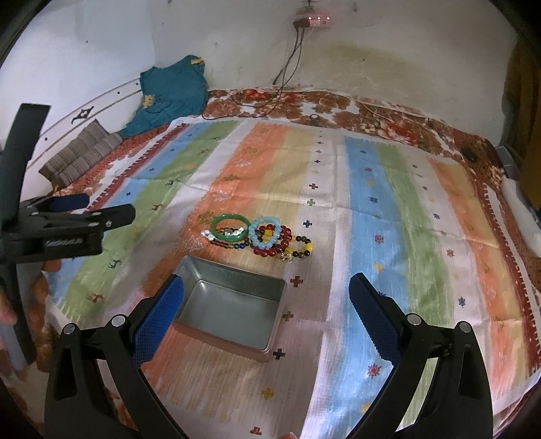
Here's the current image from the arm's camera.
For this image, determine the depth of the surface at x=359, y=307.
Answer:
9.5 centimetres.
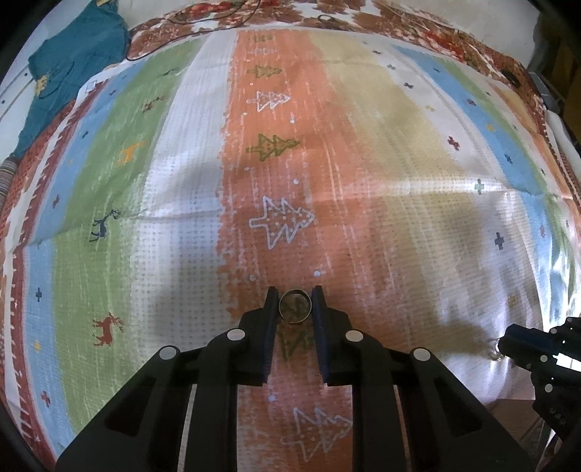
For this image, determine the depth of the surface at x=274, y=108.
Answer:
18.3 centimetres.
